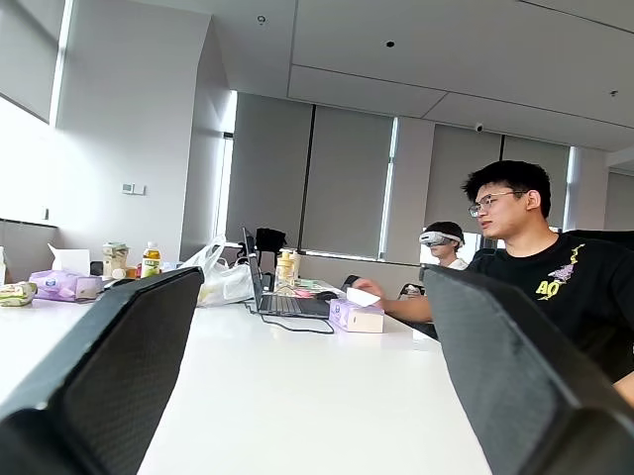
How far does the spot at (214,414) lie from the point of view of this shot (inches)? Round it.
I'd say 12 in.
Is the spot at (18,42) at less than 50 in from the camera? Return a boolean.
False
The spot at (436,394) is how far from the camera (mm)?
Its depth is about 398 mm.
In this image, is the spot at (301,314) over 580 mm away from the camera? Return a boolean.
True
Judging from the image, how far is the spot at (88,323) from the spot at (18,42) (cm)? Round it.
About 299 cm, straight-line.
